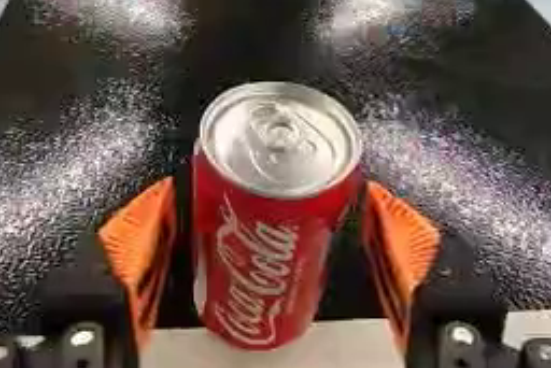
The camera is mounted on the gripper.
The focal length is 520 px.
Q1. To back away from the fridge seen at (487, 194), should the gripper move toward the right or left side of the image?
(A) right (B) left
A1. (B)

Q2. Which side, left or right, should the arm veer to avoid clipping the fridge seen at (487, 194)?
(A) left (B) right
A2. (A)

